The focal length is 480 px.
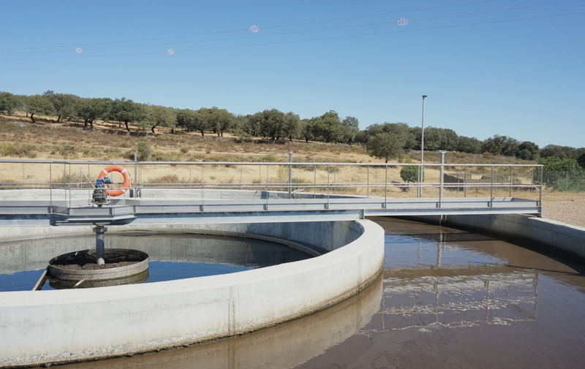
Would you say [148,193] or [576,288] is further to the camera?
[148,193]

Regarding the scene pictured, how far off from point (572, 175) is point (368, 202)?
22.4m

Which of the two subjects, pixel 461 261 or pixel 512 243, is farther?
pixel 512 243

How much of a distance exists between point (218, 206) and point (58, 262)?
449 cm

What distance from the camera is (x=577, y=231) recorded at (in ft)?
44.8

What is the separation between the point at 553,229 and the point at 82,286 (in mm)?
13597

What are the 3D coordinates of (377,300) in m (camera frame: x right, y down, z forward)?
(1.80, 2.46, 10.11)

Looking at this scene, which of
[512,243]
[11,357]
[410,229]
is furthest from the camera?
[410,229]

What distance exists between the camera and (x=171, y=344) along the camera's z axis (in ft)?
23.1

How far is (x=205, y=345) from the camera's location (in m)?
7.30

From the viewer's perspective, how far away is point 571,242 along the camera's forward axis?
1383 cm

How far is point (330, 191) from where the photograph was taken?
82.5ft

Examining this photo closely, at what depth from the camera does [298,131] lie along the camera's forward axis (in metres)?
76.6

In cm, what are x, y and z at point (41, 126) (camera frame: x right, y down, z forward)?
(-3336, -767, 6344)

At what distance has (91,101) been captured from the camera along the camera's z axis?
79.5 metres

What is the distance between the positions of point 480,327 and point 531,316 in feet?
4.69

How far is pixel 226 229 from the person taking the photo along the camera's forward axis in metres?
18.9

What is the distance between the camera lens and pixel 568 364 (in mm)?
7133

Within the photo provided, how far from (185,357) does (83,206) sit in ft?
19.7

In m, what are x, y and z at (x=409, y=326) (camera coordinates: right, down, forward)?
(2.11, 2.56, 8.57)

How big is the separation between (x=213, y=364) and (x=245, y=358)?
19.7 inches

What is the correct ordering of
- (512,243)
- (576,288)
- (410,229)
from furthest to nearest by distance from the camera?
(410,229)
(512,243)
(576,288)

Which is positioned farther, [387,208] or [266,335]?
[387,208]
